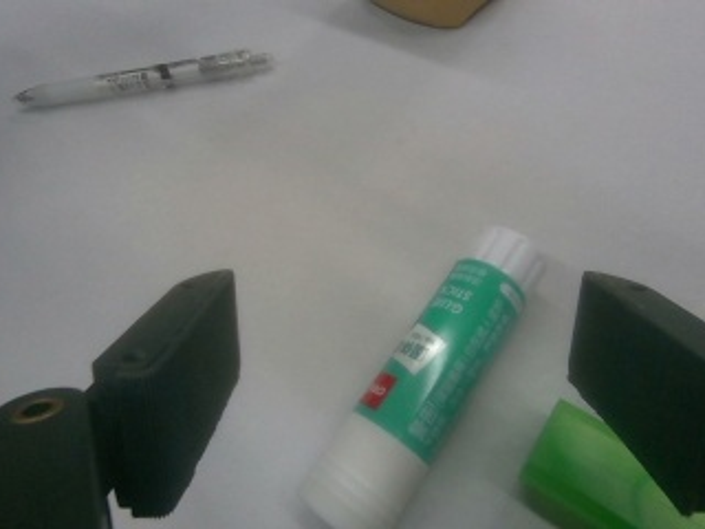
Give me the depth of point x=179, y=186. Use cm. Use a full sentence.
The z-distance from the camera to point x=179, y=186 is 21.6cm.
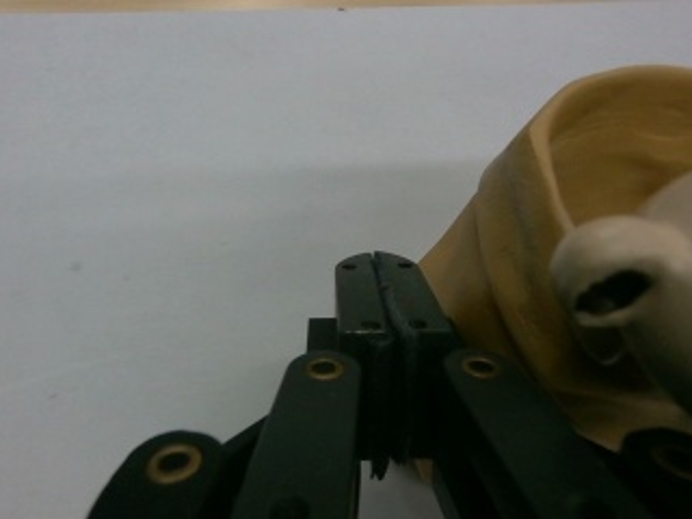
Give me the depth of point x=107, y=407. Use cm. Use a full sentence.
The z-distance from the camera to point x=107, y=407 is 11.6cm.
